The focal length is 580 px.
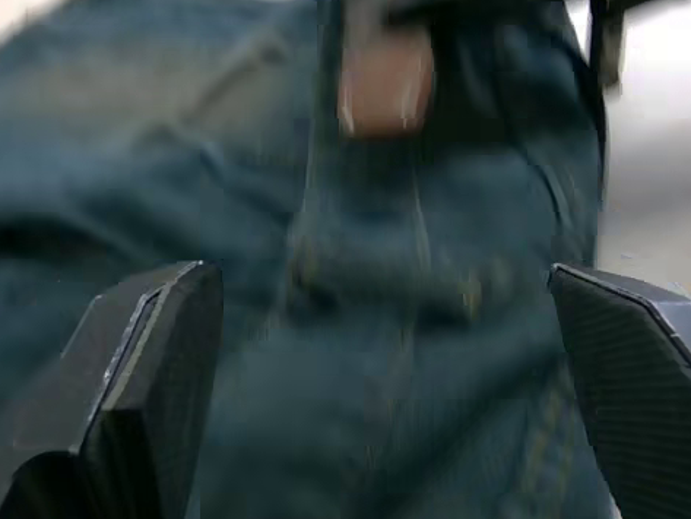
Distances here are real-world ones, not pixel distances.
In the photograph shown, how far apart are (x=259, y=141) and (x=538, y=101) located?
131 millimetres

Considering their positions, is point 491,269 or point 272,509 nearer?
point 272,509

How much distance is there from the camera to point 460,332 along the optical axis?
192mm

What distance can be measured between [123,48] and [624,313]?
36.0cm

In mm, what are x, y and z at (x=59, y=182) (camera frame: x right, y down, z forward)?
(-124, -33, 246)

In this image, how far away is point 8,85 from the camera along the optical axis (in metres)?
0.337

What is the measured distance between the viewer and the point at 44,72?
346 mm

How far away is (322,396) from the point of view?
0.178m

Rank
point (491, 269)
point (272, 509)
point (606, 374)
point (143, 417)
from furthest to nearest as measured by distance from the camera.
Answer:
point (491, 269) → point (272, 509) → point (606, 374) → point (143, 417)

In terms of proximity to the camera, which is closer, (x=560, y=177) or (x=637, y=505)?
(x=637, y=505)

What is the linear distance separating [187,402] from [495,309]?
0.466 feet

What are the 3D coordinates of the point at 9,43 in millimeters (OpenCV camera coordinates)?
(-220, -141, 374)

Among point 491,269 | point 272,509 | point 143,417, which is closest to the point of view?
point 143,417

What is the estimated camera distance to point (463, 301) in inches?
7.76

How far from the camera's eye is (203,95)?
31.3cm

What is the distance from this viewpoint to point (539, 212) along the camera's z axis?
0.223 meters

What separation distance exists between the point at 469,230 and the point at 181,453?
16.4 cm

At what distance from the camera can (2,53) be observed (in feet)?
1.199

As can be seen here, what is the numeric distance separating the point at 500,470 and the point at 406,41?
0.534 feet

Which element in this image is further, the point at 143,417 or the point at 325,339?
the point at 325,339

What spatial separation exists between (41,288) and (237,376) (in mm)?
88

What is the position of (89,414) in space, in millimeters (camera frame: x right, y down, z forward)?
(-26, 16, 58)

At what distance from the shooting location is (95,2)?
0.414 m
